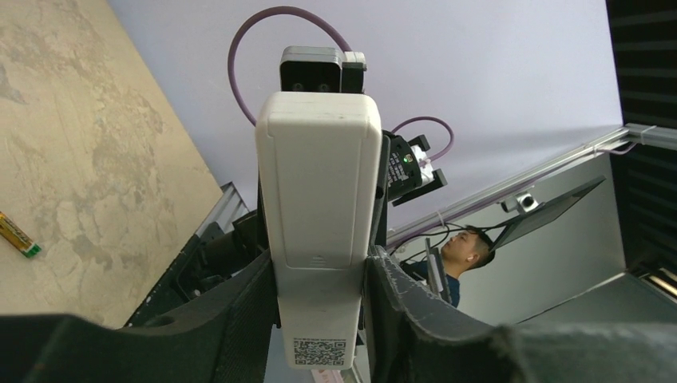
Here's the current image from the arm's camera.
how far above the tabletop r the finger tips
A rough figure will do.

I'd estimate 10 inches.

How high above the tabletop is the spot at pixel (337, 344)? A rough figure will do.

It's 9 inches up.

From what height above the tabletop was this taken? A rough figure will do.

The camera is at 11 inches.

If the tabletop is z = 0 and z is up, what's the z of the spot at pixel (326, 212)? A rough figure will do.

Its height is 10 inches.

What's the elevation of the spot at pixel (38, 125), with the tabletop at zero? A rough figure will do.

Its height is 0 inches.

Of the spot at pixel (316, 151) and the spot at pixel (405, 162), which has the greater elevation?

The spot at pixel (405, 162) is higher.

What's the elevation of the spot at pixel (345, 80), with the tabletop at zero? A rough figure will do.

It's 12 inches up.

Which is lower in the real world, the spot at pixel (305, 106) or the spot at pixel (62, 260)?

It's the spot at pixel (62, 260).

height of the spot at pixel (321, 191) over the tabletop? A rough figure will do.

Its height is 10 inches.

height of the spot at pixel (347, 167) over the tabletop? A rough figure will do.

It's 11 inches up.

